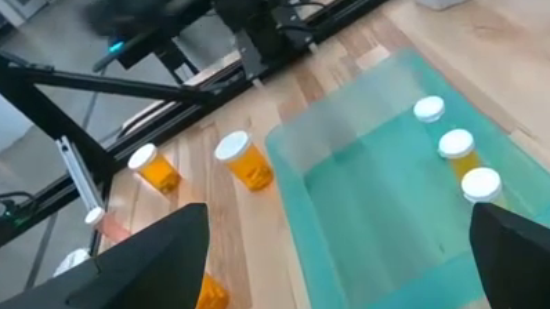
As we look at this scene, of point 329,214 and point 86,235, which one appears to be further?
point 86,235

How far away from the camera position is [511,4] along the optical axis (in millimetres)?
537

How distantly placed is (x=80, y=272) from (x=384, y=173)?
0.417m

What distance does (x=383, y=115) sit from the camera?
1.681ft

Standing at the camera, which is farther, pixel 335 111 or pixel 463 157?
pixel 335 111

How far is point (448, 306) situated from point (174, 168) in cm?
47.1

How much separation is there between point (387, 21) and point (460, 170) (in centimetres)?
37.7

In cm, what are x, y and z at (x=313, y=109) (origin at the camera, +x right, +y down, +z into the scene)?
(4.3, -5.0, 49.8)

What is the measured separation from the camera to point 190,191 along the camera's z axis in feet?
2.124

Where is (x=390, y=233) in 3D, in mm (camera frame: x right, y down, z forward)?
(106, 73, 410)

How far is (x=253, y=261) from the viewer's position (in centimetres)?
48.2

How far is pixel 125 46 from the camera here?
46.17 inches

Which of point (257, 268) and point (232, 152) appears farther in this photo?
point (232, 152)

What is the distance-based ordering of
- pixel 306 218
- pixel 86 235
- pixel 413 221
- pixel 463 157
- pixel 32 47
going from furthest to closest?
pixel 32 47, pixel 86 235, pixel 306 218, pixel 413 221, pixel 463 157

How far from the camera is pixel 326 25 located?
28.89 inches

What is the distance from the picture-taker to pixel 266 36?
0.717 metres

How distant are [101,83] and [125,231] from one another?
25.1 centimetres

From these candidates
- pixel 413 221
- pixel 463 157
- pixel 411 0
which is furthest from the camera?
pixel 411 0

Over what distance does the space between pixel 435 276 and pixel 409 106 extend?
0.258 m

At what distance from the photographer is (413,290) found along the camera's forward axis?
0.298 m

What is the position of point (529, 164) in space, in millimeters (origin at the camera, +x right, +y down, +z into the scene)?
(177, 7, 303)

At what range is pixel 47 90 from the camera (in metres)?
0.780

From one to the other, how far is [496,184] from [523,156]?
1.07 inches
